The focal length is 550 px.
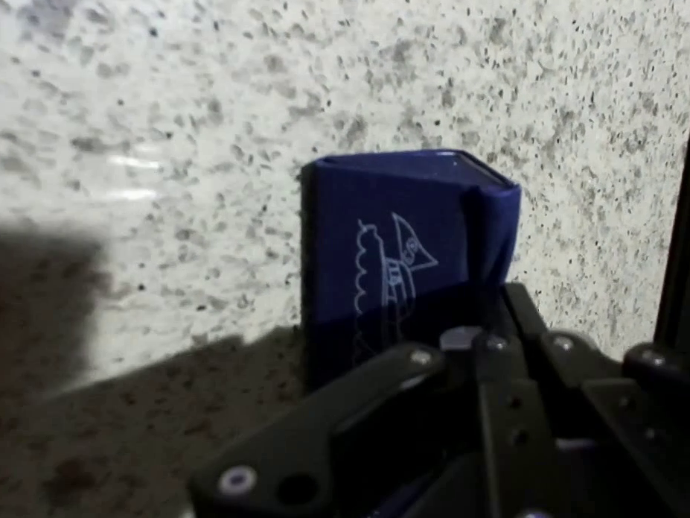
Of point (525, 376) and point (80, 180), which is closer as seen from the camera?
point (525, 376)

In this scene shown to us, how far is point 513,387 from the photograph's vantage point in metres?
0.10

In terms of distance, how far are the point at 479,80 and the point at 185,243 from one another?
12.6 cm

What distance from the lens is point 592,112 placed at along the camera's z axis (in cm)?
25.6

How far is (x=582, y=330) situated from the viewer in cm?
31.9

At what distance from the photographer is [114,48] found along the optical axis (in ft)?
0.46

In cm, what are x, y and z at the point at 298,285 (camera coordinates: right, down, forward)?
(-1.6, 0.9, 19.5)

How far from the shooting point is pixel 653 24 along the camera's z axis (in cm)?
26.1

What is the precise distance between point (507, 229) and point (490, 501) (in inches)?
3.89

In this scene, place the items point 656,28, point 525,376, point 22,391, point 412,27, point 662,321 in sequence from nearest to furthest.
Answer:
point 525,376 → point 22,391 → point 412,27 → point 656,28 → point 662,321

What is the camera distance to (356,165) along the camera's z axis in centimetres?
16.9

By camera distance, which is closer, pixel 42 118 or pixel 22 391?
pixel 42 118

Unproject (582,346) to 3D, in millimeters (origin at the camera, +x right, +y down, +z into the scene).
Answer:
(55, 20, 122)

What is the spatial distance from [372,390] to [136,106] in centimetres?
9.7

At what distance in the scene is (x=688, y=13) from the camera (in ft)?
0.90

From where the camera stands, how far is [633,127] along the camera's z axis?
28.0cm

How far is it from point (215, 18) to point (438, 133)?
0.09m

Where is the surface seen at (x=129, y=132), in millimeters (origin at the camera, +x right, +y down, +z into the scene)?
(-56, -33, 149)

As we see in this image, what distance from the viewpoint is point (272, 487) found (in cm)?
8.6

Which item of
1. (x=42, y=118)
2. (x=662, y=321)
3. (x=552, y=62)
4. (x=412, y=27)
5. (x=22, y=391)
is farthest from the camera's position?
(x=662, y=321)

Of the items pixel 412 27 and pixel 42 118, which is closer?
pixel 42 118

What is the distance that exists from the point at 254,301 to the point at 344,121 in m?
0.07

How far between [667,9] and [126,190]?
270 millimetres
